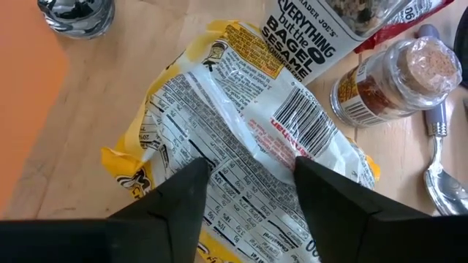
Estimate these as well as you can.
1. Which way would a fan aimed from the bagel-seasoning jar at (333, 20) at the yellow snack packet at (241, 125) push the air, right or left as seen by the camera? Return JSON.
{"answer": "left"}
2. Suppose you stand behind the camera facing the same way. Which shoulder, right or left, is the bagel-seasoning jar at (333, 20) farther from? Return JSON.
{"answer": "left"}
3. If a cover slid in from the right edge of the image, would the yellow snack packet at (241, 125) be hidden before or after the small red spice jar at (395, 82)? Return JSON.
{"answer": "after"}
4. Which of the bagel-seasoning jar at (333, 20) or the yellow snack packet at (241, 125) leaves more empty space between itself and the top of the image? Return JSON.
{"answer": "the yellow snack packet"}
